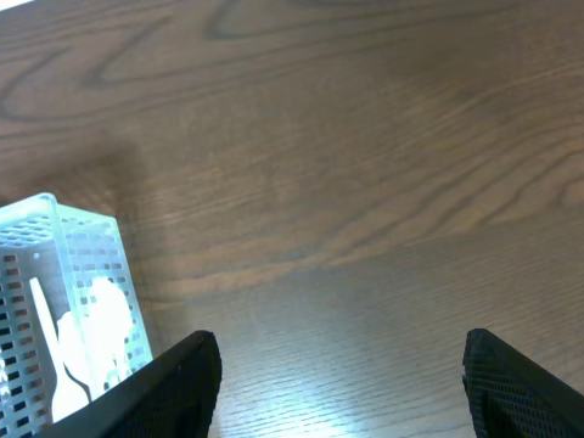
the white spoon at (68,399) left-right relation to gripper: Left
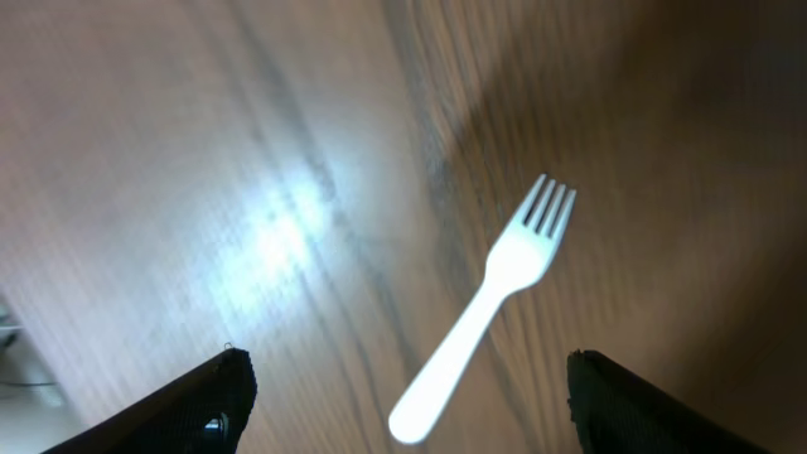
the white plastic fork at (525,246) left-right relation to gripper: Right
